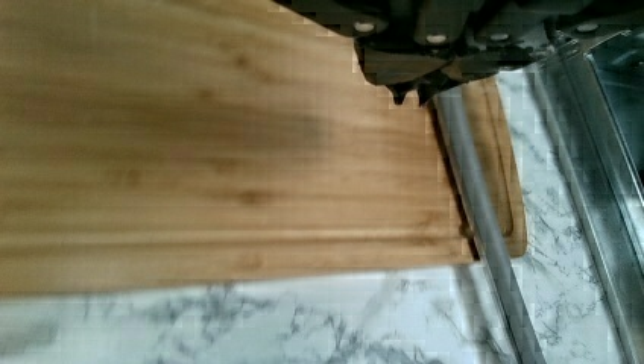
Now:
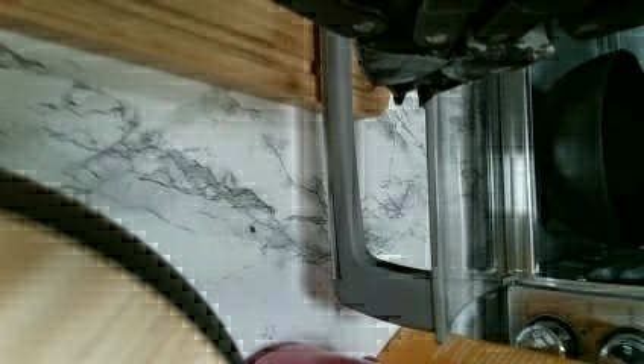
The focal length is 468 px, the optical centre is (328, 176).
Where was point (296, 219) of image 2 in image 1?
out of view
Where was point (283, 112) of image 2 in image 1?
[443, 275]
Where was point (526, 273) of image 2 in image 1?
out of view
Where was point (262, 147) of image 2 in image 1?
[435, 315]
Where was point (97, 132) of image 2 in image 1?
[319, 346]
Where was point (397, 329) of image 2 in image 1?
out of view
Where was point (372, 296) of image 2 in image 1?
out of view
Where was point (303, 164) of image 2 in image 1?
[469, 319]
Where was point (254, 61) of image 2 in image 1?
[419, 245]
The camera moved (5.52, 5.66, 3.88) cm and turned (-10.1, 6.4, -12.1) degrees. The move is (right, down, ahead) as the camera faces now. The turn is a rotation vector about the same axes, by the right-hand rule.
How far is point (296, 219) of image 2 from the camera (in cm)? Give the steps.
In image 1: out of view, so can't triangulate
Depth ~ 27.3 cm
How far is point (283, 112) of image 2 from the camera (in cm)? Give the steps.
In image 1: (443, 275)
Lens distortion: small
Without the rotation = (443, 275) rotated by (10.1, -6.4, 12.1) degrees = (373, 206)
Shift in y = 206 - 112 = 94 px
Pixels from centre = 206 - 176 = 30 px
Depth = (focal length * move down - pixels from centre * move ahead) / shift = (468 * 5.66 - 30 * 3.88) / 94 = (2648.88 - 116.4) / 94 = 2532.48 / 94 = 26.9 cm
